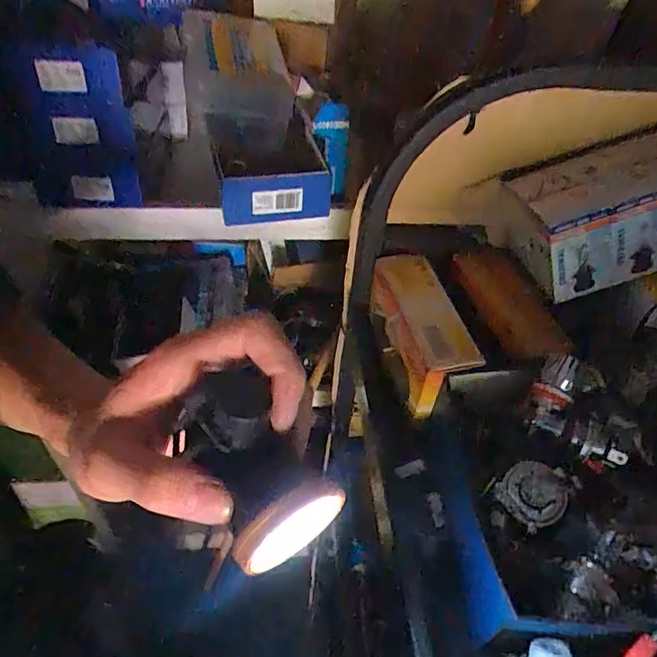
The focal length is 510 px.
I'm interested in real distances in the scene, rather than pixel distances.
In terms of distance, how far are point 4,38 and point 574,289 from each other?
0.639m

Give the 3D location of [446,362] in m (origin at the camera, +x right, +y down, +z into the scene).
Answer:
(0.092, 0.027, 0.398)

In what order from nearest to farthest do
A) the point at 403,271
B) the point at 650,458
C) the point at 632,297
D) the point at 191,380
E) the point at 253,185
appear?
the point at 191,380 → the point at 650,458 → the point at 632,297 → the point at 403,271 → the point at 253,185

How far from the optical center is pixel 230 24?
2.156 feet

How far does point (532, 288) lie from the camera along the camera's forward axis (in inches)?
17.46

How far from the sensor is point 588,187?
423 mm

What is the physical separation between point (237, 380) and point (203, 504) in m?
0.054

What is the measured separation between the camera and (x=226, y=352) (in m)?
0.230

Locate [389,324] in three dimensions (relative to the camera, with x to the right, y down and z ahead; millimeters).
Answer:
(56, -4, 476)

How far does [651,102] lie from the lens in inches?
16.60

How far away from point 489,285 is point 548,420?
145 mm

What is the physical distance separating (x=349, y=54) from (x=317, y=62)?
8.9cm

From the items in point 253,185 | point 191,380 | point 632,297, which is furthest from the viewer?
point 253,185

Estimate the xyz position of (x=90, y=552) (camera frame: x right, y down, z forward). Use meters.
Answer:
(-0.283, 0.266, 0.609)

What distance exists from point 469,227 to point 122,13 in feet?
2.082

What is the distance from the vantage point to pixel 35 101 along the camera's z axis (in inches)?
23.40

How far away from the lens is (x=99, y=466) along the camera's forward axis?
0.728 ft

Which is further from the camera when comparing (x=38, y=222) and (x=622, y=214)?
(x=38, y=222)

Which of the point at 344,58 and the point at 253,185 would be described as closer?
the point at 253,185

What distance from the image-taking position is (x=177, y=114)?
2.739 ft

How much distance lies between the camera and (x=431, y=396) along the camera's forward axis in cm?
42.3

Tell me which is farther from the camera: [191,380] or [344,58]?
[344,58]

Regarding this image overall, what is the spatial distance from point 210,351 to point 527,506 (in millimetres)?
245
